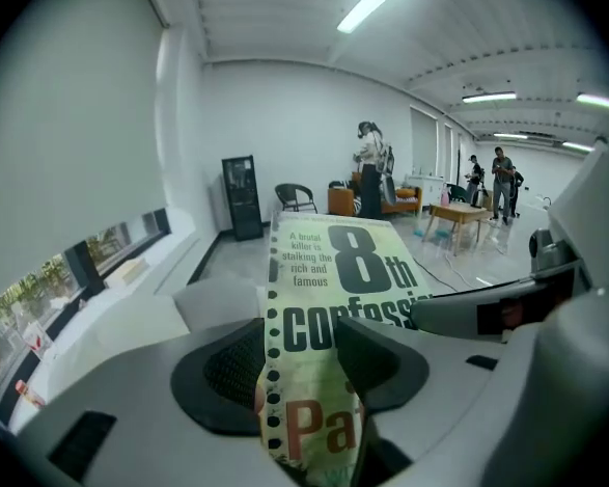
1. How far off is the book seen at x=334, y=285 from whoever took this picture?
0.13 m.
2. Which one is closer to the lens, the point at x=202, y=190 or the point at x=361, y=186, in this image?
Closer: the point at x=202, y=190
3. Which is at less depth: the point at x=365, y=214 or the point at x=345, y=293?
That would be the point at x=345, y=293.
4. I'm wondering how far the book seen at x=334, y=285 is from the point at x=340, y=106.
Estimated: 3.30 m.
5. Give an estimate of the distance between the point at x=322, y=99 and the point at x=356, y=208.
My estimate is 1.99 m.
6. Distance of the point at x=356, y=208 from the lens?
Estimated at 2.21 m.
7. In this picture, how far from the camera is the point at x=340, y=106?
2.21 m.
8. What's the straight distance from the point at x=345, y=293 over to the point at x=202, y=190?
~2.11 m
